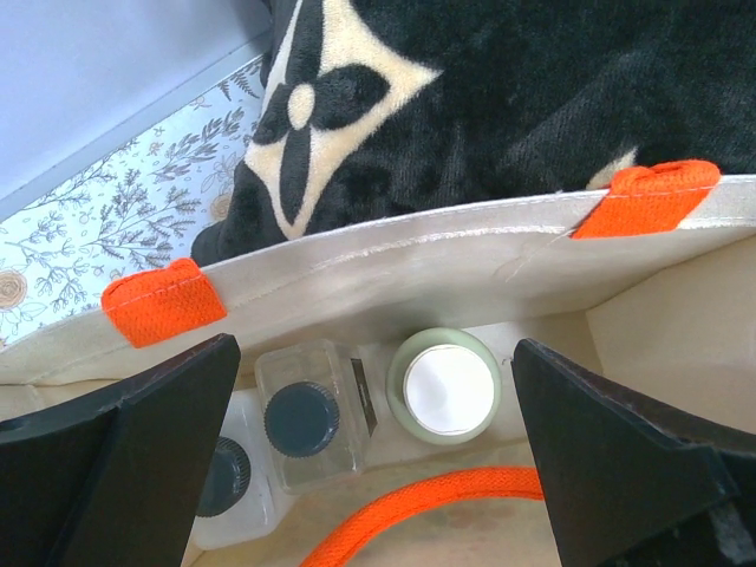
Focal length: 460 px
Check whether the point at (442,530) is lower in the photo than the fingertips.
yes
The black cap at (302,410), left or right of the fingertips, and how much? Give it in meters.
left 0.033 m
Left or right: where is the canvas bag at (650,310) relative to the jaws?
right
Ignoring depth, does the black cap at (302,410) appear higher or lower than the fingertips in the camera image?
lower
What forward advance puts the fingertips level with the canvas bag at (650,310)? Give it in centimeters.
9.5 cm
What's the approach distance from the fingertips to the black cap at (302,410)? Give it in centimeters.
1.5 cm
